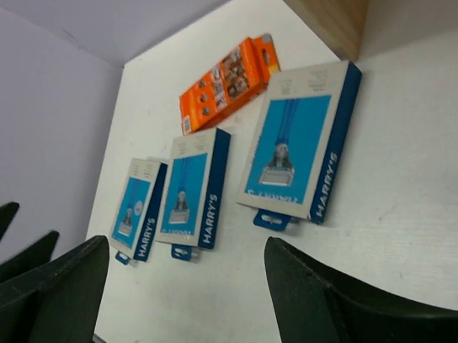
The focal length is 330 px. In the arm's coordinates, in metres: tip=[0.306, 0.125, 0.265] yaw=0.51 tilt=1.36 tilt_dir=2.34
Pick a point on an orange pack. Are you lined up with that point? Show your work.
Orange pack: pixel (240, 77)
Spot straight below the gripper: (400, 280)
Gap right in the image ≈ -0.151 m
Gap up in the image ≈ 0.322 m
Image right, in the arm's axes = (cos(yaw), sin(yaw)) = (cos(0.51), sin(0.51)) = (0.873, 0.488)
Image up, in the arm's axes = (-sin(yaw), cos(yaw)) = (-0.488, 0.873)
Move = gap right × image right + gap up × image up = -0.151 × (0.873, 0.488) + 0.322 × (-0.488, 0.873) = (-0.289, 0.207) m
New position = tip + move = (0.306, 0.125) + (-0.289, 0.207) = (0.017, 0.332) m
Distance to move = √((-0.289)² + 0.207²) = 0.355 m
Lined up (within 0.02 m)? 0.355 ≥ 0.02, so no
